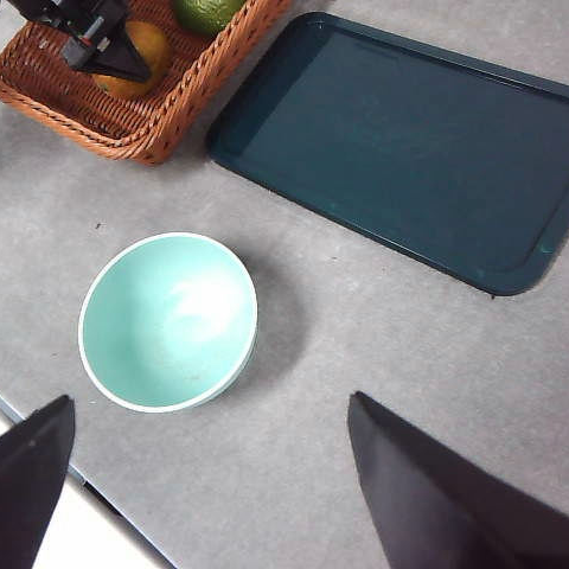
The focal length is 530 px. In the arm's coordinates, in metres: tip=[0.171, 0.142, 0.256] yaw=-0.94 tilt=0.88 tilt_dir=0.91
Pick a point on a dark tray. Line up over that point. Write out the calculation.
Dark tray: pixel (440, 153)
Where the gripper would land: (330, 500)
Error right in the picture ≈ 0.099 m
Error up in the picture ≈ 0.229 m
Picture right, in the arm's axes = (cos(yaw), sin(yaw)) = (cos(-0.94), sin(-0.94)) = (0.590, -0.808)
Picture up, in the arm's axes = (-sin(yaw), cos(yaw)) = (0.808, 0.590)
Move = error right * picture right + error up * picture up = 0.099 * (0.590, -0.808) + 0.229 * (0.808, 0.590) = (0.243, 0.055) m
New position = tip + move = (0.171, 0.142) + (0.243, 0.055) = (0.414, 0.197) m
Length of the move = sqrt(0.243^2 + 0.055^2) = 0.249 m
Lined up to begin with (within 0.02 m)? 0.249 >= 0.02, so no
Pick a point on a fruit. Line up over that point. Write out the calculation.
Fruit: pixel (149, 40)
Where the gripper would land: (330, 500)
Error right in the picture ≈ -0.110 m
Error up in the picture ≈ 0.355 m
Picture right, in the arm's axes = (cos(yaw), sin(yaw)) = (cos(-0.94), sin(-0.94)) = (0.590, -0.808)
Picture up, in the arm's axes = (-sin(yaw), cos(yaw)) = (0.808, 0.590)
Move = error right * picture right + error up * picture up = -0.110 * (0.590, -0.808) + 0.355 * (0.808, 0.590) = (0.222, 0.298) m
New position = tip + move = (0.171, 0.142) + (0.222, 0.298) = (0.393, 0.440) m
Length of the move = sqrt(0.222^2 + 0.298^2) = 0.372 m
Lined up to begin with (within 0.02 m)? 0.372 >= 0.02, so no
